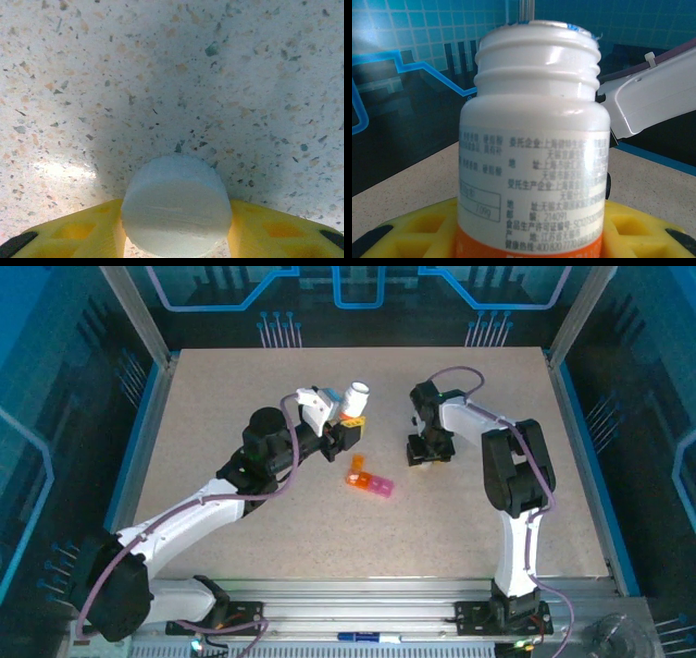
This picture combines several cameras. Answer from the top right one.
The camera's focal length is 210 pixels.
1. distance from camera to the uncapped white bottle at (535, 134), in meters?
~0.047 meters
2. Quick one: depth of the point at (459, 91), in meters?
~0.628 meters
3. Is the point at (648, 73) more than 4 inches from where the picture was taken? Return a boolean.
true
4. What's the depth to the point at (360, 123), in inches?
~17.6 inches
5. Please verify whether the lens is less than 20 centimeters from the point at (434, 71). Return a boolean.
false
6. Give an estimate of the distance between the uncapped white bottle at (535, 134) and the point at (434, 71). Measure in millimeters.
~571 millimeters
